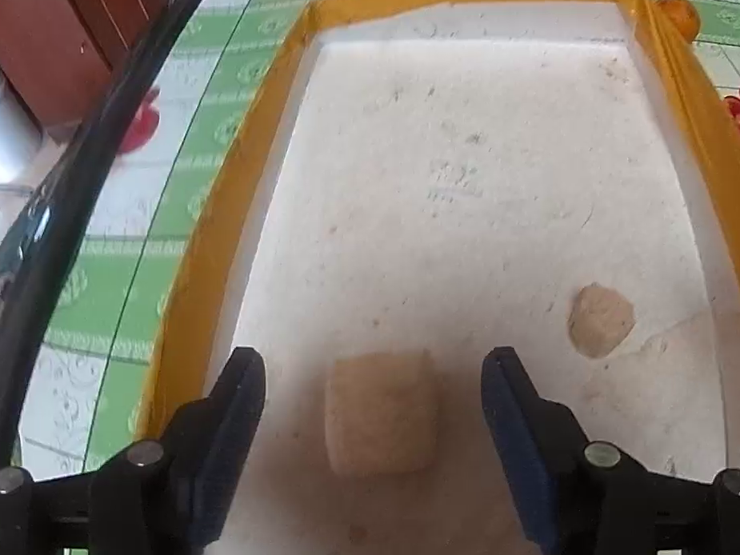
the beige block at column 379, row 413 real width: 3.1 cm
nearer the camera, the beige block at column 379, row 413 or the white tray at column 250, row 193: the beige block
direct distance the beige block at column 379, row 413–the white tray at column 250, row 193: 10.8 cm
